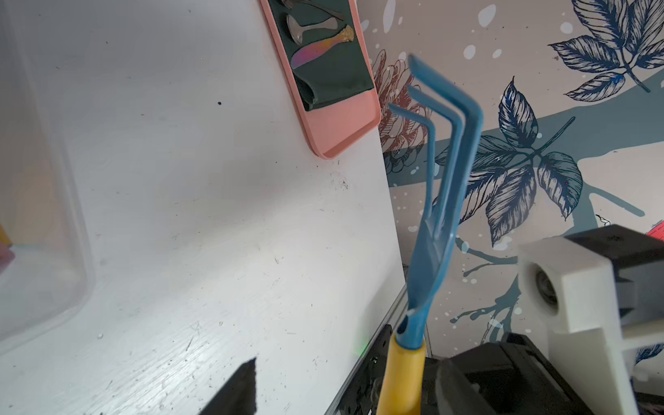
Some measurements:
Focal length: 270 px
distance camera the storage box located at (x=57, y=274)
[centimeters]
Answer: approx. 18.9 cm
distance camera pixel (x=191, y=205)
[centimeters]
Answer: approx. 26.4 cm
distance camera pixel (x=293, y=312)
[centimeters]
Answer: approx. 35.7 cm
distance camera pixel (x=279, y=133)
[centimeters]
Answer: approx. 36.7 cm
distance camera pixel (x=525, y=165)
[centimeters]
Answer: approx. 55.2 cm
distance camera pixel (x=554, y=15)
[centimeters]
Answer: approx. 47.1 cm
